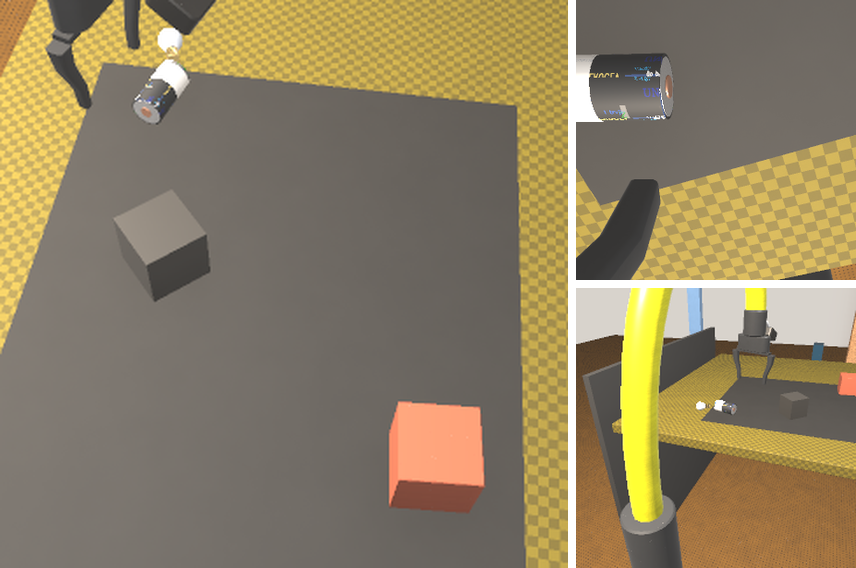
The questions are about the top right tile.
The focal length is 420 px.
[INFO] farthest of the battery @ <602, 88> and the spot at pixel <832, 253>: spot at pixel <832, 253>
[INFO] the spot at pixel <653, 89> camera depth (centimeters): 19.6
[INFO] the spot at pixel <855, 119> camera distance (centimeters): 23.0
